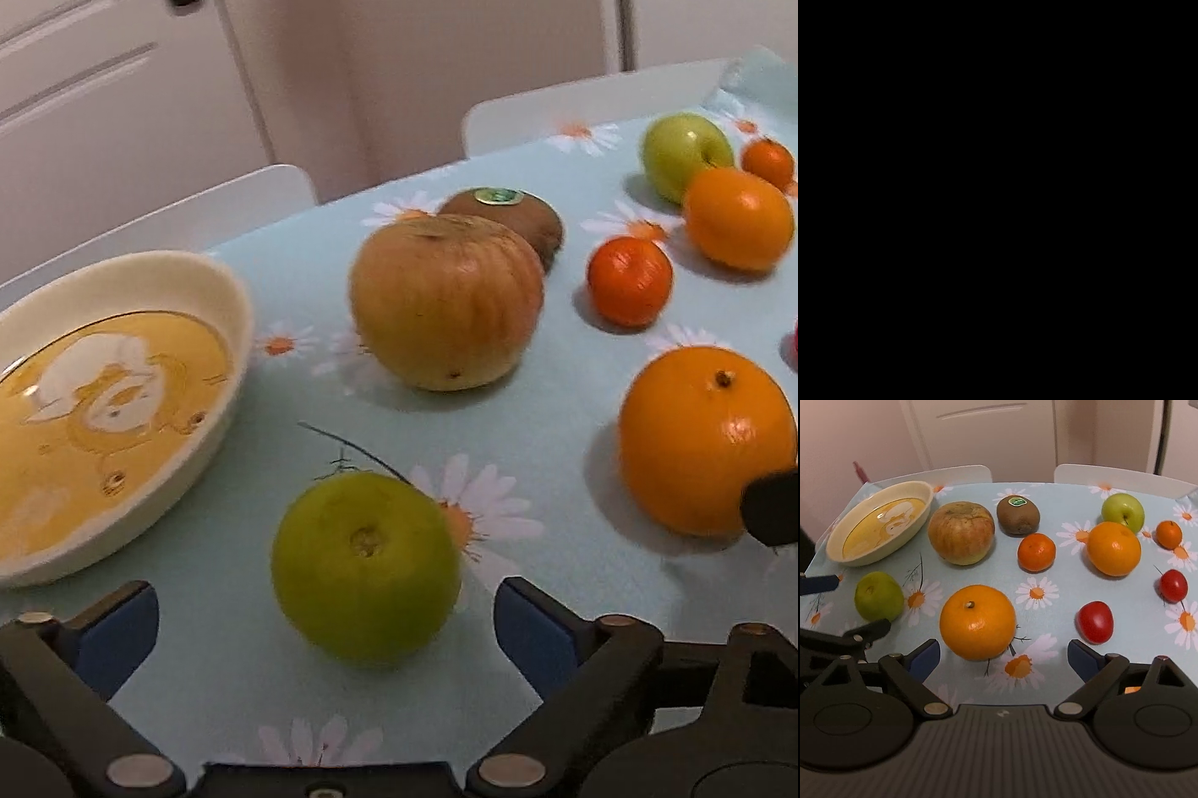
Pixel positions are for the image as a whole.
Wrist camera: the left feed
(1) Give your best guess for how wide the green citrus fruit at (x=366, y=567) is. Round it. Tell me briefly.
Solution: The green citrus fruit at (x=366, y=567): about 2 in.
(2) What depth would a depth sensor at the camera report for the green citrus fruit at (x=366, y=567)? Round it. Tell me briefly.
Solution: The camera is 6 in from the green citrus fruit at (x=366, y=567).
